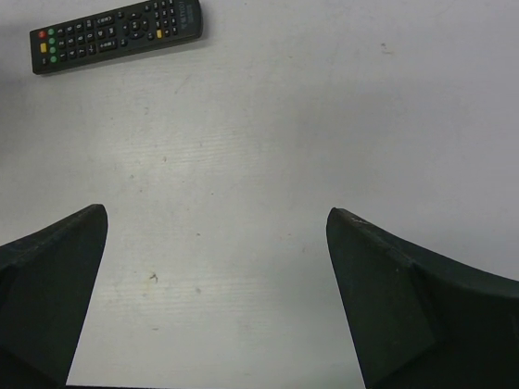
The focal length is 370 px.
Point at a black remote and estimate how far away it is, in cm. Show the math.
Pixel: (163, 22)
Edges: (109, 11), (121, 56)
Span in the image = √((121 − 109)² + (56 − 11)²) = 47 px
Real span ≈ 4.7 cm
Distance from the camera = focal length × real span / span in the image = 370 × 4.7 / 47 = 37.0 cm
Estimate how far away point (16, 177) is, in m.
0.383
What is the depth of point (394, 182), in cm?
33.2
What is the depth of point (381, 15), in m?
0.345
